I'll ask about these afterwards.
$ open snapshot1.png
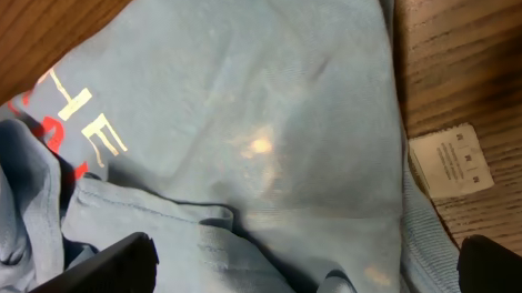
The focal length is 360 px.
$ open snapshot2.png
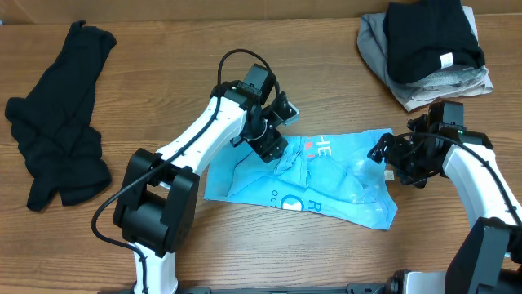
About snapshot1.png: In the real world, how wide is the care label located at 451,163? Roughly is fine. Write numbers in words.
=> Twenty-six millimetres.
